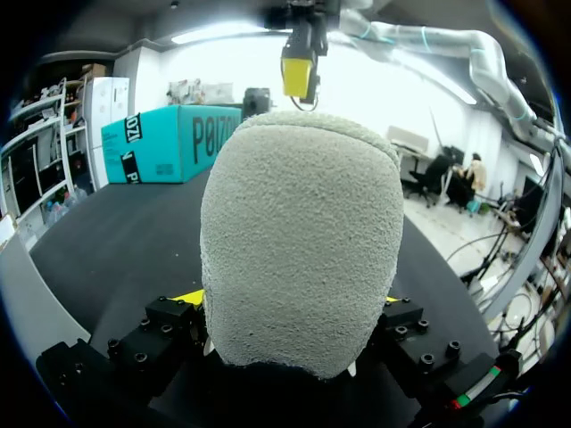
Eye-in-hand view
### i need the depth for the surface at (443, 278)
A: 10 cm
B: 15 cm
B

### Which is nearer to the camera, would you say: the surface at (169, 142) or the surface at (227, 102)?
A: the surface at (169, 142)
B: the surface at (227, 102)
A

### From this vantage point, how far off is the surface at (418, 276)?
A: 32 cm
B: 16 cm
B

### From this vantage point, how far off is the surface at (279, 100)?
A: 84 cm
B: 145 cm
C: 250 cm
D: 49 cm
C

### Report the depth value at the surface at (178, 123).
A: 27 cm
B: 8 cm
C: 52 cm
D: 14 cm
A

